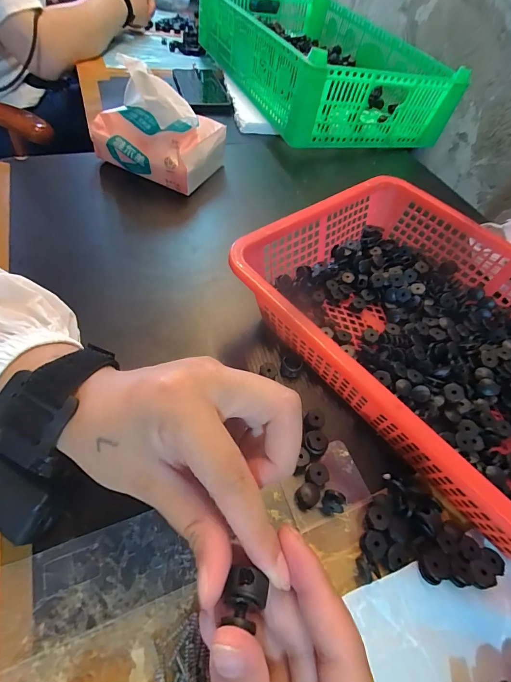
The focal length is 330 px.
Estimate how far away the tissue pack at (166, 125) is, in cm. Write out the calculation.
Edges: (103, 110), (222, 165)
Real span ≈ 15.9 cm
Span in pixels = √((222 − 103)² + (165 − 110)²) = 131 px
Distance from the camera = focal length × real span ÷ span in pixels = 330 × 15.9 ÷ 131 = 40.1 cm
